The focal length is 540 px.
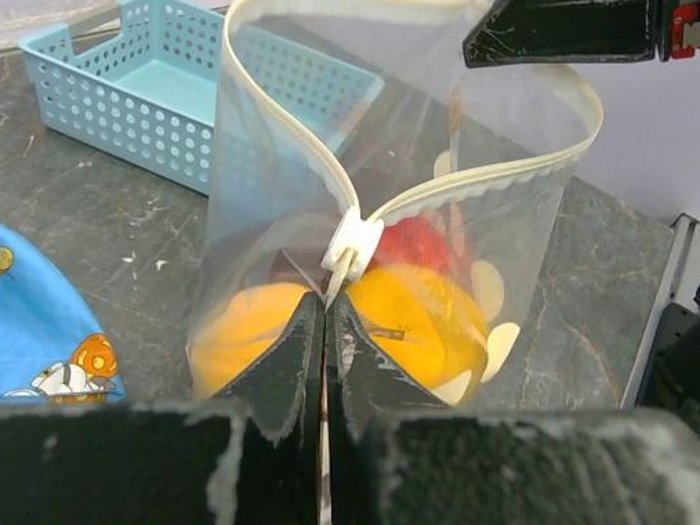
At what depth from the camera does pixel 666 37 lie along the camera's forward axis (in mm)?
201

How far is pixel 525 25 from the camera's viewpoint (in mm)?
231

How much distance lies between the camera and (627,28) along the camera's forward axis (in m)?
0.215

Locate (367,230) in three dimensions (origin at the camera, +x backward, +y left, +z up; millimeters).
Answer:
(-139, -5, 8)

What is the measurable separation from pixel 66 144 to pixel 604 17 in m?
0.467

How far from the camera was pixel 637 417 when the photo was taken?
3.5 cm

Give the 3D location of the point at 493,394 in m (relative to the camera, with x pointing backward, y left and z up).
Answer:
(-0.424, -0.110, -0.101)

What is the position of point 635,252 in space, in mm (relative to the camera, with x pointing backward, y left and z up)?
(-618, -324, 12)

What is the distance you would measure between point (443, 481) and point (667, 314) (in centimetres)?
59.5

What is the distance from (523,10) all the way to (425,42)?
43 mm

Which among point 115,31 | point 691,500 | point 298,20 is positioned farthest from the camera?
point 115,31

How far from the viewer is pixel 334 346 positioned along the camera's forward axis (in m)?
0.105

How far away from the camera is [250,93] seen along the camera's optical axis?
161mm

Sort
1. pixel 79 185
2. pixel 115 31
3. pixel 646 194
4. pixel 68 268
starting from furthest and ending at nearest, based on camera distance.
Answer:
pixel 646 194 > pixel 115 31 > pixel 79 185 > pixel 68 268

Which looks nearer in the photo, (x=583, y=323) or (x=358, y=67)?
(x=358, y=67)

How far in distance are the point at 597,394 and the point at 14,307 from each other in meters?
0.444

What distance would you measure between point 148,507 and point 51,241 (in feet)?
1.458

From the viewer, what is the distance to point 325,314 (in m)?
0.128

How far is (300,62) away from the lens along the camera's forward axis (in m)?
0.221

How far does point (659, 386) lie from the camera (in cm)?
46.6

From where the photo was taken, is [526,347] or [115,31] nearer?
[526,347]

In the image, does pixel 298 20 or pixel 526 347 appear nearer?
pixel 298 20

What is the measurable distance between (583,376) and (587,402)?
0.085 ft
